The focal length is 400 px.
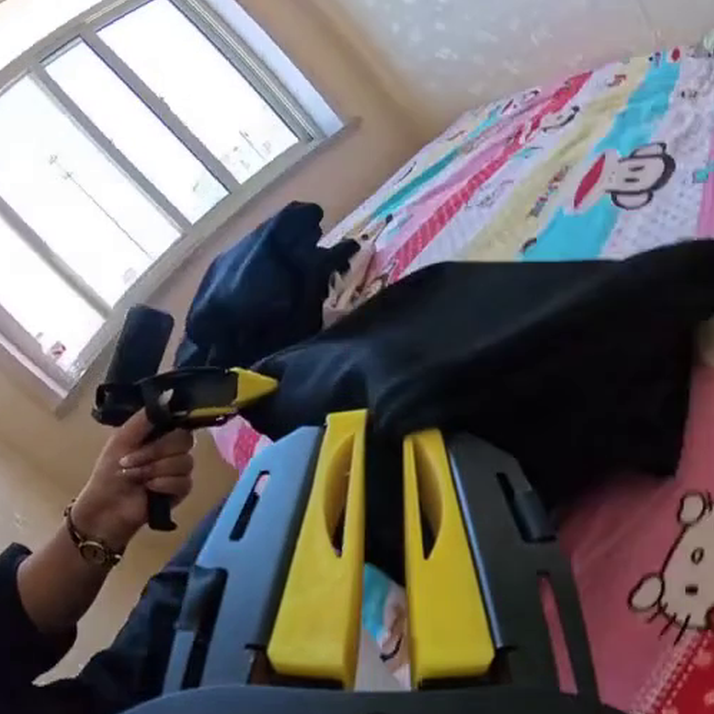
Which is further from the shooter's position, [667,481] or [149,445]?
[149,445]

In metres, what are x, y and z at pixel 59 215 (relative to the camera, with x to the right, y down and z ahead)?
(-1.184, -0.612, 1.326)

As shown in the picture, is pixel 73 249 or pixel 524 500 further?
pixel 73 249

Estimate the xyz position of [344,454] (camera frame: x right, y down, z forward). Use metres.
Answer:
(-0.004, 0.025, 0.102)

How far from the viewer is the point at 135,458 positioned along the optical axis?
289 millimetres

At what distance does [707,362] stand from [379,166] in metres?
1.752

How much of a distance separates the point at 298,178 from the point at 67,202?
3.114 ft

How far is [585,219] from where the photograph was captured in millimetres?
408

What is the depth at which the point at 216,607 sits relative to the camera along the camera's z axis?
2.47 inches

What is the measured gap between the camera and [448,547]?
7.2 cm

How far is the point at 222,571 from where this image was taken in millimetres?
69

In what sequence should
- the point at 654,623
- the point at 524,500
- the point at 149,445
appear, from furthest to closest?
1. the point at 149,445
2. the point at 654,623
3. the point at 524,500

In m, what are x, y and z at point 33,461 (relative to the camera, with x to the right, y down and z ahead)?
(-1.201, 0.329, 1.164)

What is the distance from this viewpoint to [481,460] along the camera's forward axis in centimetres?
9.4

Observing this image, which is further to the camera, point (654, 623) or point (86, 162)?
point (86, 162)

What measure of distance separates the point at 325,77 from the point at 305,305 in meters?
1.506

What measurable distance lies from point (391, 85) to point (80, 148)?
1.342 meters

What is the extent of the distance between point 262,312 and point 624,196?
519mm

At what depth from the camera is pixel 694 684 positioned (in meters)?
0.086

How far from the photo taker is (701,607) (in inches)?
4.26

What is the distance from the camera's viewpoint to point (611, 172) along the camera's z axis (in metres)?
0.453

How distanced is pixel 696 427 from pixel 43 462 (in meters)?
1.716

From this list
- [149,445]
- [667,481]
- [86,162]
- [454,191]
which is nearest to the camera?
[667,481]
